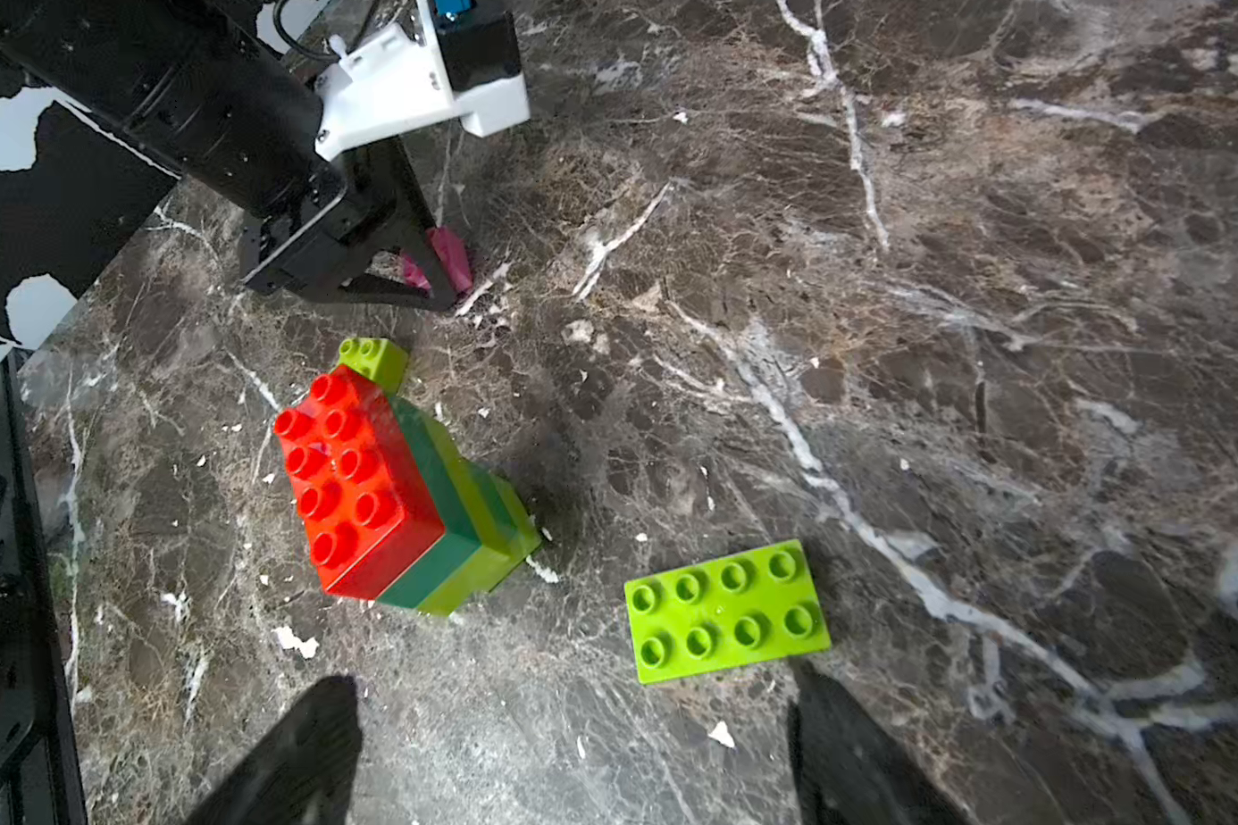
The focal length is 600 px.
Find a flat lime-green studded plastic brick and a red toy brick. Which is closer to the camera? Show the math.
Flat lime-green studded plastic brick: pixel (728, 609), depth ≈ 20.1 cm
Red toy brick: pixel (404, 511), depth ≈ 16.9 cm
Comparison: 16.9 < 20.1
Closer to the camera: red toy brick
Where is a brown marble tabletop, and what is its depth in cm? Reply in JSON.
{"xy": [1018, 270], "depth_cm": 21.3}
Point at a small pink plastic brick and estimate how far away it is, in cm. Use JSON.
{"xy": [451, 249], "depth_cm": 33.2}
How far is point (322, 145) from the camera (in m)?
0.257
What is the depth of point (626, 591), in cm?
22.8
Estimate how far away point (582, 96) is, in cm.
36.0
